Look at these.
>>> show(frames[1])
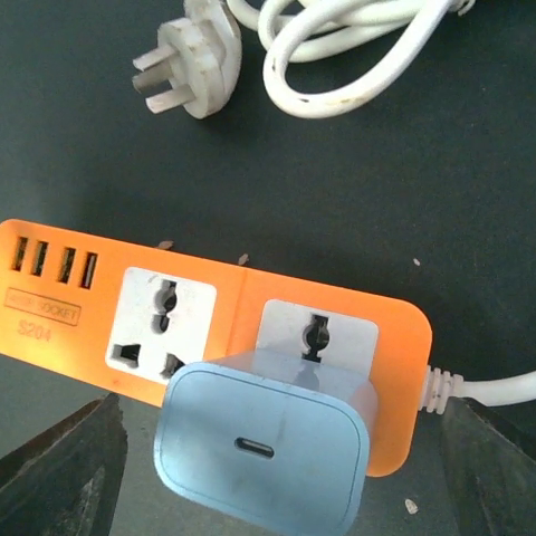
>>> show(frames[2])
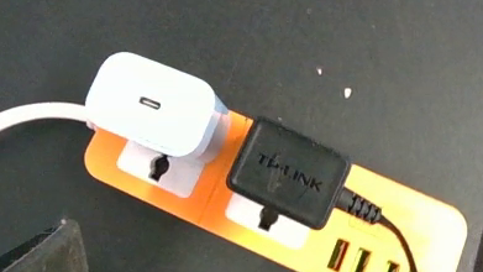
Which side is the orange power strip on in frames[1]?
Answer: Left.
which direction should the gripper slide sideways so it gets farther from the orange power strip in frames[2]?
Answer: Left.
